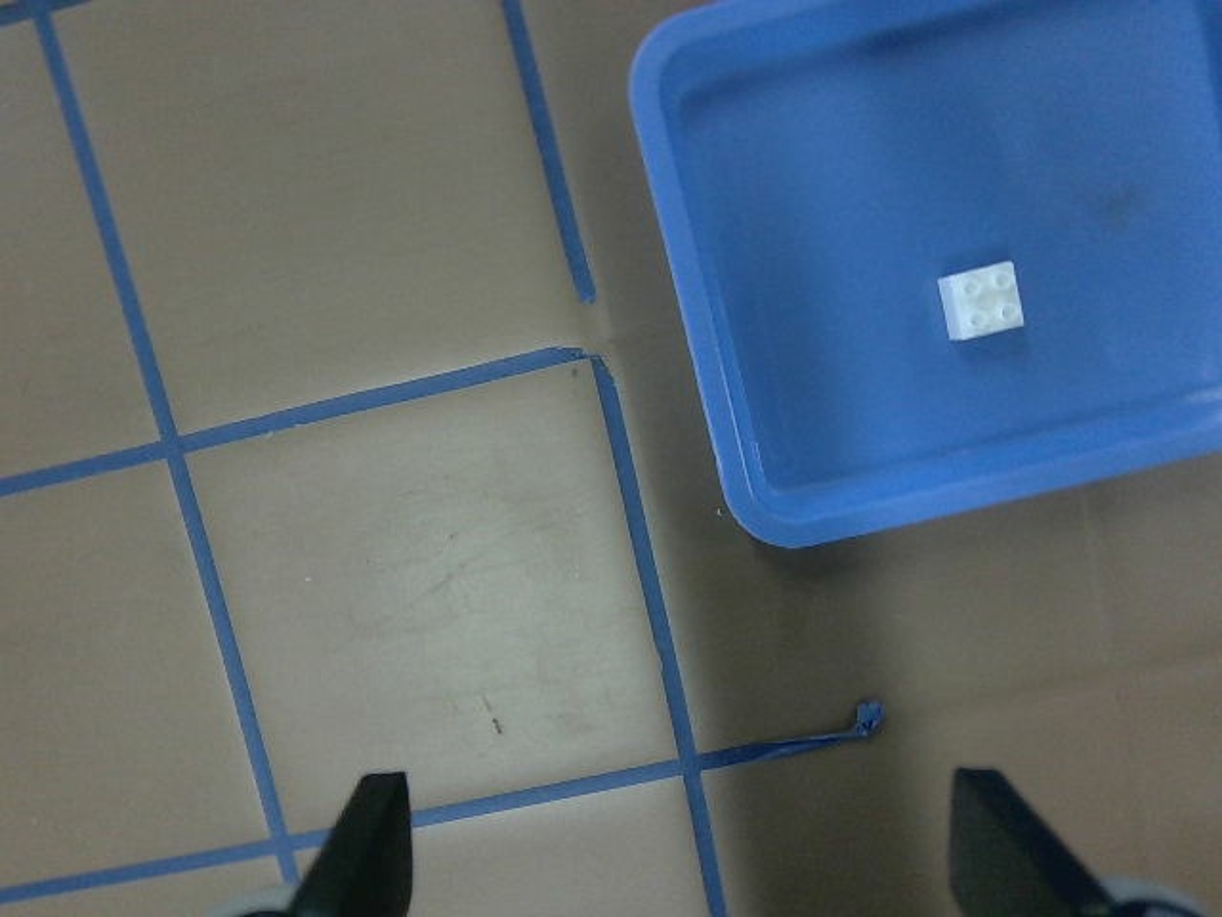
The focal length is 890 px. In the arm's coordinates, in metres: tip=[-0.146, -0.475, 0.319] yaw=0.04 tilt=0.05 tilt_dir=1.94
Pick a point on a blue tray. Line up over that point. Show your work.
Blue tray: at (846, 153)
Spot straight below the gripper: (653, 524)
Offset right in the picture: about 0.105 m
Offset up in the picture: about 0.195 m
Picture right, in the arm's axes = (cos(yaw), sin(yaw)) = (cos(0.04), sin(0.04)) = (0.999, 0.040)
Picture up, in the arm's axes = (-sin(yaw), cos(yaw)) = (-0.040, 0.999)
Move = offset right * picture right + offset up * picture up = 0.105 * (0.999, 0.040) + 0.195 * (-0.040, 0.999) = (0.097, 0.199) m
New position = tip + move = (-0.146, -0.475) + (0.097, 0.199) = (-0.049, -0.276) m
Distance to move = sqrt(0.097^2 + 0.199^2) = 0.221 m
Lined up already (within 0.02 m)? 0.221 >= 0.02, so no
